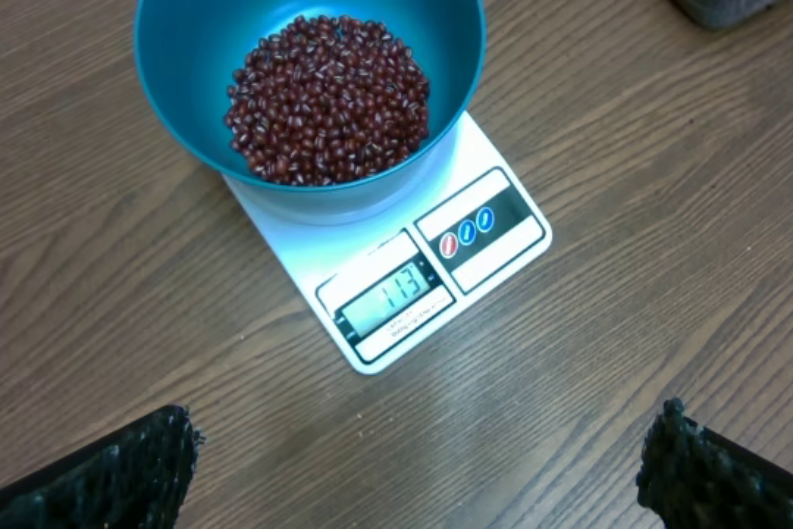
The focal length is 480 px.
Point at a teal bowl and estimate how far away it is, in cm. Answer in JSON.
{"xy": [196, 34], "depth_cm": 26.0}
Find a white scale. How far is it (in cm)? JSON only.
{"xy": [391, 271], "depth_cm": 29.4}
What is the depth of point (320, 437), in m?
0.291
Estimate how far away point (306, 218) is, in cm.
28.2
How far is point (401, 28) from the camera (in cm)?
29.6
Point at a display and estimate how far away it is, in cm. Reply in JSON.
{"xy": [385, 300], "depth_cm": 29.3}
